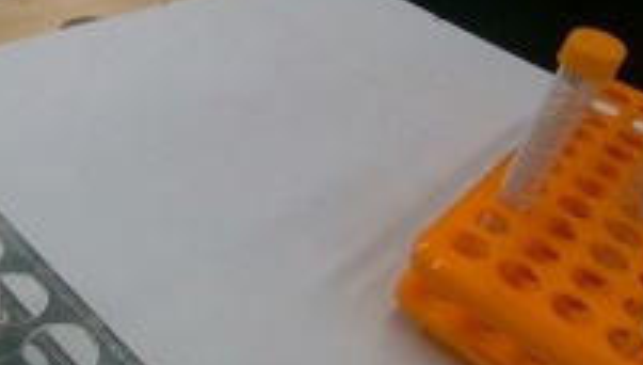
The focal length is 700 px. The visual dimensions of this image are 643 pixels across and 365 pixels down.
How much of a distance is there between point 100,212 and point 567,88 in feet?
0.687

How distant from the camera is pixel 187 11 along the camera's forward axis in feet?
1.680

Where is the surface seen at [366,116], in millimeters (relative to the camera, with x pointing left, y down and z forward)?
(-27, -41, 448)

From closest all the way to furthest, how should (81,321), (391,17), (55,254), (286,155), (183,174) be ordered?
(81,321)
(55,254)
(183,174)
(286,155)
(391,17)

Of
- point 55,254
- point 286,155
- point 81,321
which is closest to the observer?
point 81,321

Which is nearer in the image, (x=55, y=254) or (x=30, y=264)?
(x=30, y=264)

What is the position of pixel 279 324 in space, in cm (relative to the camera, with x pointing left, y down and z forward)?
(1.8, 6.1, 29.6)

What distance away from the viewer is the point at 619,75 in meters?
1.116

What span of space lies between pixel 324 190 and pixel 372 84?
133mm

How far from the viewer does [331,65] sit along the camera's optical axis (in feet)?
1.623

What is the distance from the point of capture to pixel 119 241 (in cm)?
31.1

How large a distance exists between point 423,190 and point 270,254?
4.35 inches

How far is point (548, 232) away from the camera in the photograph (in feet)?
1.031

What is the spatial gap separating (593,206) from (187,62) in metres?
0.259

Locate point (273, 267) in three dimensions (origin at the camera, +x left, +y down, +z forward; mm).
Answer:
(23, 40, 323)

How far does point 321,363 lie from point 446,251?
68 millimetres

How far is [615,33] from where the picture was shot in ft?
3.629

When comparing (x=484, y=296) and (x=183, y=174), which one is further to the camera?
(x=183, y=174)

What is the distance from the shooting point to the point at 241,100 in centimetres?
43.1

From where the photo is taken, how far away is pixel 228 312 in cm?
29.4

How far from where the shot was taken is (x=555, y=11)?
1158 millimetres

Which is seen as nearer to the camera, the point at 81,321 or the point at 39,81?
the point at 81,321

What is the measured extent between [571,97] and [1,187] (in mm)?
254
